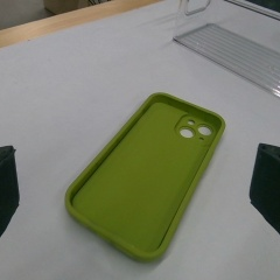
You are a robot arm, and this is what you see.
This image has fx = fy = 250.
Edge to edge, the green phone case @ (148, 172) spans 8 cm.
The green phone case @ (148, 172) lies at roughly 20 cm from the camera.
